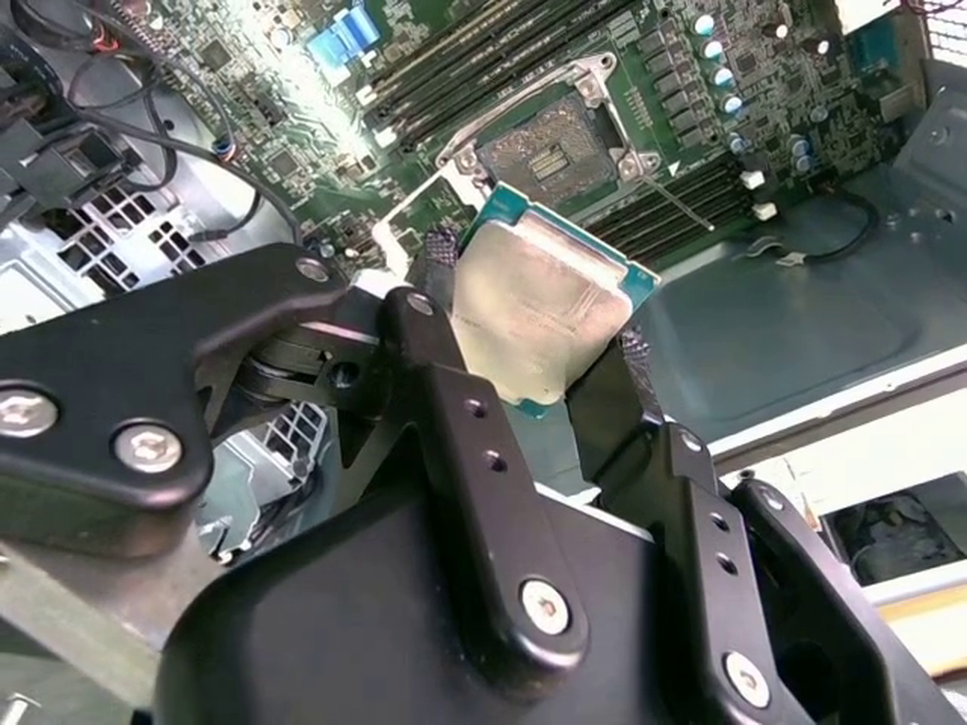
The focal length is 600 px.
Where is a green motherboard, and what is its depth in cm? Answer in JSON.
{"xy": [662, 121], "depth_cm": 30.2}
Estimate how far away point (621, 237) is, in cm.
33.7
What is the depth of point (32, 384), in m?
0.063
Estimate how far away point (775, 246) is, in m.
0.316
